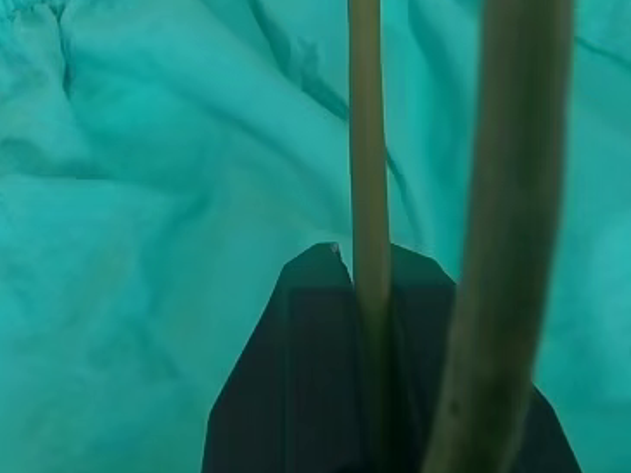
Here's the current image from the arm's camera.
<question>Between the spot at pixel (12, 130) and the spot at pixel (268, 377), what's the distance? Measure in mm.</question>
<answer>147 mm</answer>
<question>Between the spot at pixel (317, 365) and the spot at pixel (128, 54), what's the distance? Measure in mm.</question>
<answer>143 mm</answer>
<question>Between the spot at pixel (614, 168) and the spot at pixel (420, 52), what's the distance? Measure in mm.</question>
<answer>54 mm</answer>
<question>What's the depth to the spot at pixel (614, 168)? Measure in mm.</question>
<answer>155 mm</answer>
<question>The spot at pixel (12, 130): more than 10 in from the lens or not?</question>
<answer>No</answer>
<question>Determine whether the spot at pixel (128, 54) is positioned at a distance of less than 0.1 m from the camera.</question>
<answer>No</answer>
